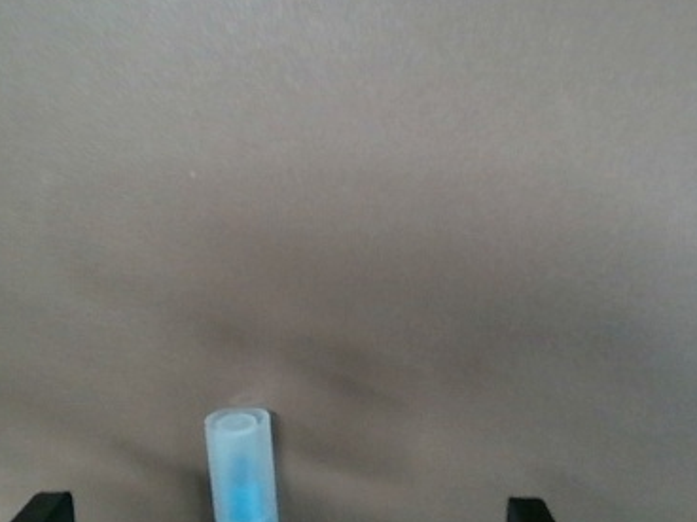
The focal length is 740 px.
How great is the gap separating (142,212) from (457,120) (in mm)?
74

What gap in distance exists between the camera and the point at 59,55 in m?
0.161

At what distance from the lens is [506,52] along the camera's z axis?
0.158 m

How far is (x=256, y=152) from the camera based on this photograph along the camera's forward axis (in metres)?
0.164

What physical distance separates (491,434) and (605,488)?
0.105 ft

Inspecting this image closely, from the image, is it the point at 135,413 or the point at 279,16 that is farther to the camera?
the point at 135,413

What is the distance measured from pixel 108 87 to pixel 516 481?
13.4 centimetres

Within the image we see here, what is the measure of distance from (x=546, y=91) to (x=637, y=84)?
0.065 ft

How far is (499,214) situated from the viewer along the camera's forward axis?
166 millimetres

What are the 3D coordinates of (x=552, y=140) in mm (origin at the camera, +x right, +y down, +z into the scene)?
(45, -27, 162)

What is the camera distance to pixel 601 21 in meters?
0.156

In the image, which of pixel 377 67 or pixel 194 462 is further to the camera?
pixel 194 462

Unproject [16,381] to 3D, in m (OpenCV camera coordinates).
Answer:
(-0.081, 0.029, 0.178)

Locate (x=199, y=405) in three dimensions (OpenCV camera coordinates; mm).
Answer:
(-36, 35, 179)

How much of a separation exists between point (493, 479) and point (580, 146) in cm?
8.3

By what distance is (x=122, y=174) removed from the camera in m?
0.166

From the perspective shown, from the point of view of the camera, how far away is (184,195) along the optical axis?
167mm

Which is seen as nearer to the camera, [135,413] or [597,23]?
[597,23]

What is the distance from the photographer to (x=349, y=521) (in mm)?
185

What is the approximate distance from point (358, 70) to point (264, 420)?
85 mm

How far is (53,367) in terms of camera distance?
177 millimetres
